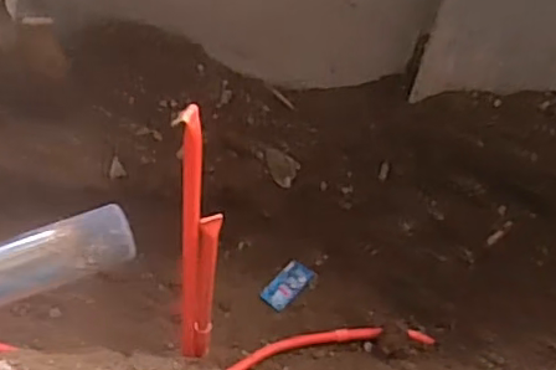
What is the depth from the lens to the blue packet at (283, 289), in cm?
140.5
